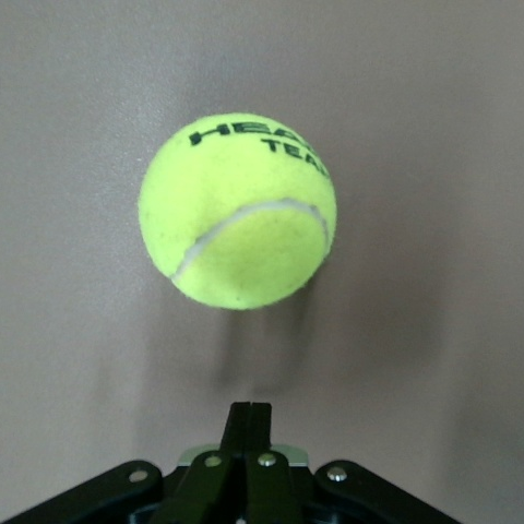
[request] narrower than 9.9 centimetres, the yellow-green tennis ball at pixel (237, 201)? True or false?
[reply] true
